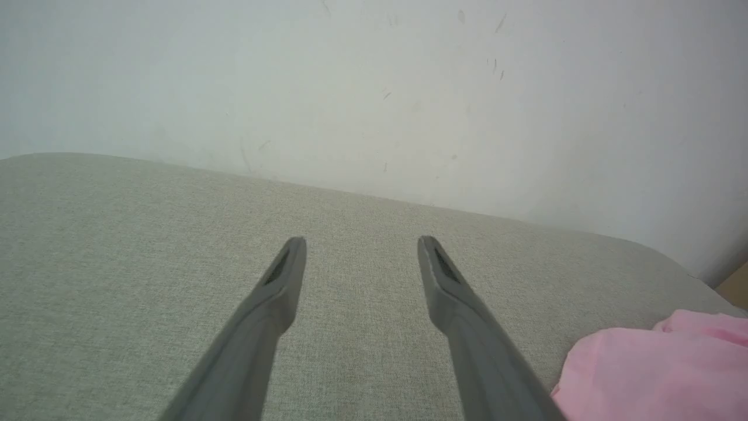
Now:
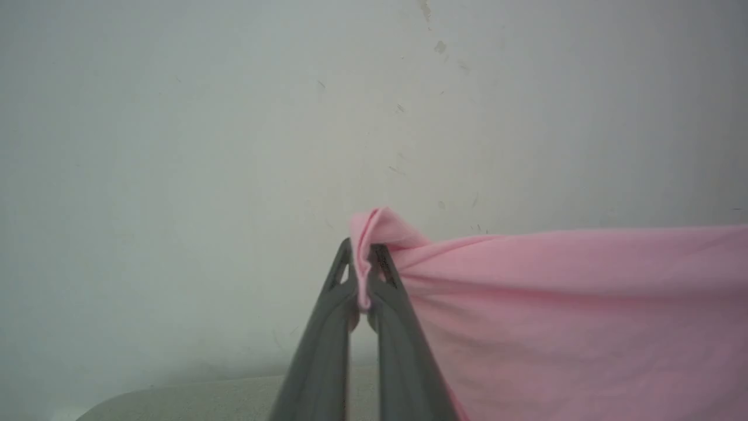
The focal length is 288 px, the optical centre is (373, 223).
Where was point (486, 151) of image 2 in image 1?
out of view
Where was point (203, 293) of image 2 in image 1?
[168, 77]
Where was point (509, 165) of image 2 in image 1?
out of view
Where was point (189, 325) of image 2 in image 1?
[149, 118]
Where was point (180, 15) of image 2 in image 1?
out of view
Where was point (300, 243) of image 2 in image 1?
[286, 31]
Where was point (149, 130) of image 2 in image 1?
out of view
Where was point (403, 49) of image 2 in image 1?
out of view
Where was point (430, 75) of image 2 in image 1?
out of view
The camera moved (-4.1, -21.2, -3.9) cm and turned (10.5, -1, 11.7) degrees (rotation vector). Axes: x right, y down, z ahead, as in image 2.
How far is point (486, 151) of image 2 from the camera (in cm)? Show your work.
In image 1: out of view, so can't triangulate
Estimated depth: about 49.1 cm
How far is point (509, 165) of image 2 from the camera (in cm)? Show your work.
In image 1: out of view, so can't triangulate
Estimated depth: about 50.6 cm
